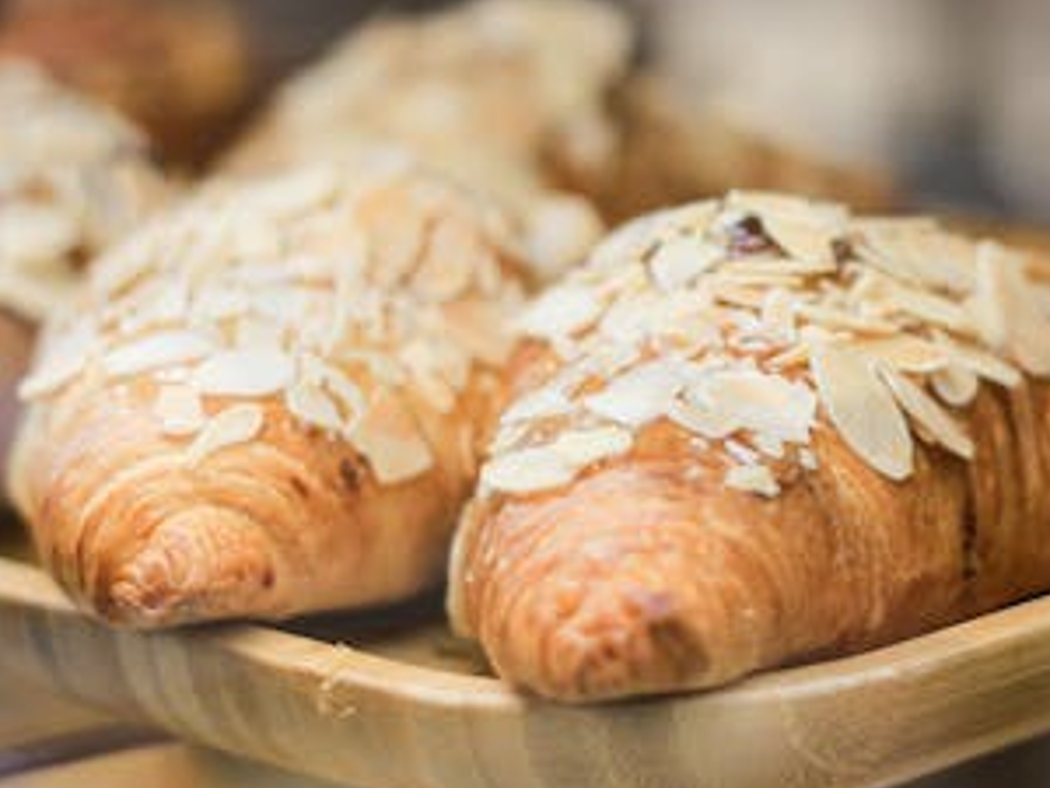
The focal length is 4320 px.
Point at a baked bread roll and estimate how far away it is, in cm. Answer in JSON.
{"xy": [827, 446], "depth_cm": 64.8}
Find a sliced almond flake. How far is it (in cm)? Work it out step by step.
Location: (862, 408)
Endpoints: (820, 344), (904, 478)
Size in pixels = √((904 − 820)² + (478 − 344)²) = 158 px
Real size ≈ 2.4 cm
Depth = focal length × real size ÷ size in pixels = 4320 × 2.4 ÷ 158 = 65.6 cm
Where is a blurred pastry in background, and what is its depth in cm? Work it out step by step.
Location: (533, 117)
Endpoints: (295, 82), (883, 187)
Size in pixels = √((883 − 295)² + (187 − 82)²) = 597 px
Real size ≈ 12.7 cm
Depth = focal length × real size ÷ size in pixels = 4320 × 12.7 ÷ 597 = 91.9 cm
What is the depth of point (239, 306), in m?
0.72
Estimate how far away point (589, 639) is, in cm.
60.3
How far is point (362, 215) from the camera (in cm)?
75.9
